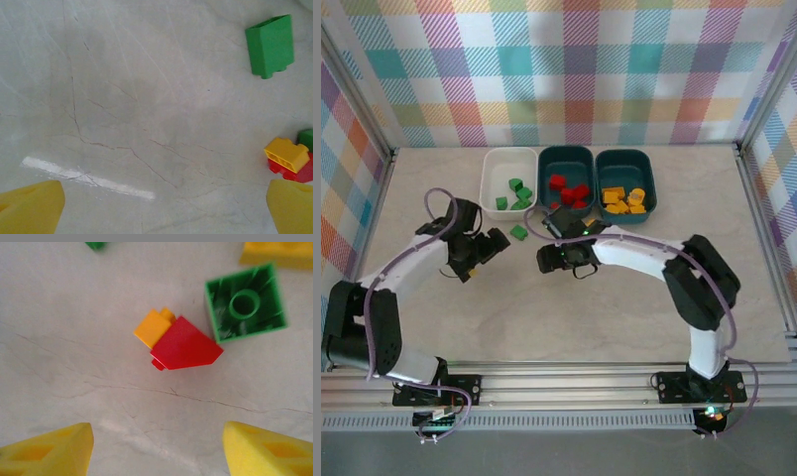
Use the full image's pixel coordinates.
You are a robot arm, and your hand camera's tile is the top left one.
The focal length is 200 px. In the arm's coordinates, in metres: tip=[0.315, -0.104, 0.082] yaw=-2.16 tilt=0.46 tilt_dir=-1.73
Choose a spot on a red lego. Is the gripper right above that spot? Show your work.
Red lego: at (306, 172)
Where the gripper would land: (128, 140)
Error right in the image ≈ 0.159 m
Error up in the image ≈ -0.048 m
Image right, in the arm's axes = (cos(yaw), sin(yaw)) = (cos(-2.16), sin(-2.16)) = (-0.556, -0.831)
Image up, in the arm's axes = (-sin(yaw), cos(yaw)) = (0.831, -0.556)
Move = error right · image right + error up · image up = 0.159 · (-0.556, -0.831) + (-0.048) · (0.831, -0.556) = (-0.128, -0.105) m
New position = tip + move = (0.315, -0.104) + (-0.128, -0.105) = (0.187, -0.209) m
Distance to move = √((-0.128)² + (-0.105)²) = 0.166 m
Lined up (within 0.02 m)? 0.166 ≥ 0.02, so no
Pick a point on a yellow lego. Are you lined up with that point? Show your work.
Yellow lego: at (286, 153)
Where the gripper would land: (128, 140)
Error right in the image ≈ 0.142 m
Error up in the image ≈ -0.029 m
Image right, in the arm's axes = (cos(yaw), sin(yaw)) = (cos(-2.16), sin(-2.16)) = (-0.556, -0.831)
Image up, in the arm's axes = (-sin(yaw), cos(yaw)) = (0.831, -0.556)
Move = error right · image right + error up · image up = 0.142 · (-0.556, -0.831) + (-0.029) · (0.831, -0.556) = (-0.103, -0.102) m
New position = tip + move = (0.315, -0.104) + (-0.103, -0.102) = (0.212, -0.206) m
Distance to move = √((-0.103)² + (-0.102)²) = 0.145 m
Lined up (within 0.02 m)? 0.145 ≥ 0.02, so no
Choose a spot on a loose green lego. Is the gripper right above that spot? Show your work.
Loose green lego: at (269, 46)
Where the gripper would land: (128, 140)
Error right in the image ≈ 0.107 m
Error up in the image ≈ 0.067 m
Image right, in the arm's axes = (cos(yaw), sin(yaw)) = (cos(-2.16), sin(-2.16)) = (-0.556, -0.831)
Image up, in the arm's axes = (-sin(yaw), cos(yaw)) = (0.831, -0.556)
Move = error right · image right + error up · image up = 0.107 · (-0.556, -0.831) + 0.067 · (0.831, -0.556) = (-0.004, -0.126) m
New position = tip + move = (0.315, -0.104) + (-0.004, -0.126) = (0.311, -0.230) m
Distance to move = √((-0.004)² + (-0.126)²) = 0.126 m
Lined up (within 0.02 m)? 0.126 ≥ 0.02, so no
